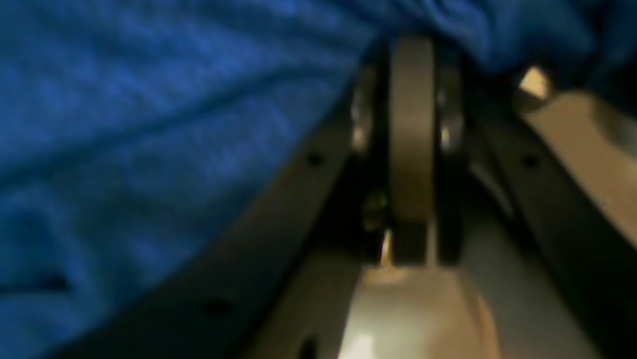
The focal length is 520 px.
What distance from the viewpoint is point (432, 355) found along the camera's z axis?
0.448 ft

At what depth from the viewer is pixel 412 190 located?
0.312 ft

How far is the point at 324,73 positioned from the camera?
11.2 cm

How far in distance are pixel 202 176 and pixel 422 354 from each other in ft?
0.232

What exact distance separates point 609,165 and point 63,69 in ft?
0.407

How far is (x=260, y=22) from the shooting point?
0.113 meters

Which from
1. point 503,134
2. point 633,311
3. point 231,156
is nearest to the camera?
point 633,311

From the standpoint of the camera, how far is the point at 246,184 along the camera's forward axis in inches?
4.76

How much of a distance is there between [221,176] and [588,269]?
0.084 meters

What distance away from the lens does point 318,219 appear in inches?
2.96

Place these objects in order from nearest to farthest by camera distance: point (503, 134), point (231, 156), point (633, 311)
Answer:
point (633, 311), point (503, 134), point (231, 156)

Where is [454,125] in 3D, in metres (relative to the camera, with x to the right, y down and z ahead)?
(0.024, -0.009, 0.090)

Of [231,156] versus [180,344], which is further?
[231,156]

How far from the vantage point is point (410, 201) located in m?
0.096

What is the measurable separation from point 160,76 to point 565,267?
0.308ft

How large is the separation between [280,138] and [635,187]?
0.080m

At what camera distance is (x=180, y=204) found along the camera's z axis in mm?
127

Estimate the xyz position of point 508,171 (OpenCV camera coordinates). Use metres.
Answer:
(0.029, -0.001, 0.077)

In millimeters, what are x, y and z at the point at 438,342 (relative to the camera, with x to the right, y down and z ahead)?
(31, 41, 135)

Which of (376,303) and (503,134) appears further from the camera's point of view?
(376,303)

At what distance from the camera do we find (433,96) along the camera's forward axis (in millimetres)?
93

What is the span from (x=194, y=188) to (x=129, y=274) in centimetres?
2.7

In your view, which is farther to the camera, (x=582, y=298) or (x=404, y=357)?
(x=404, y=357)
